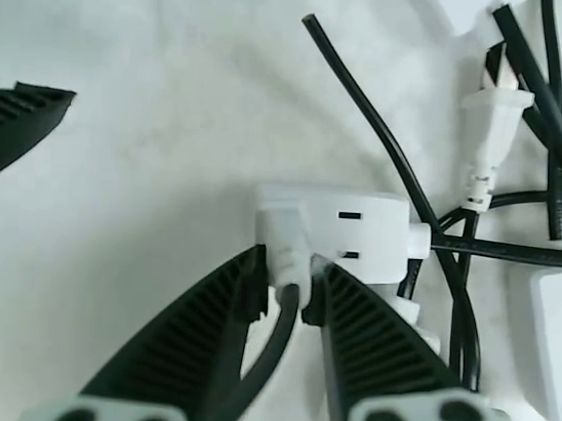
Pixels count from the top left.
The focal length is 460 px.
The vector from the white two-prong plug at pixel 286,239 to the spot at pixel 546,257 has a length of 8 centimetres.
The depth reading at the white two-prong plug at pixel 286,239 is 13 centimetres.
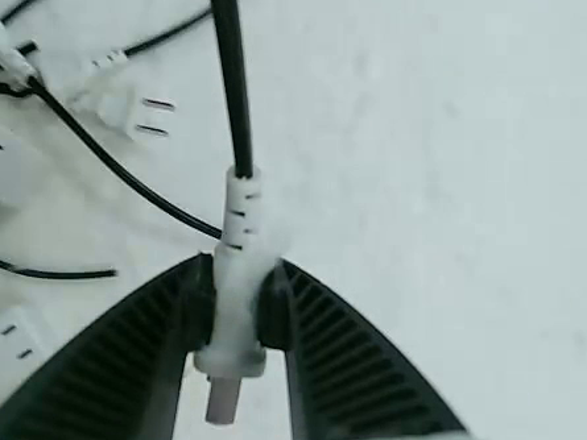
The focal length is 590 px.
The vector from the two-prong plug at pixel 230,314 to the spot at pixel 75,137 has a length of 17 centimetres.
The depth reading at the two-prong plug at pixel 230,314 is 13 centimetres.
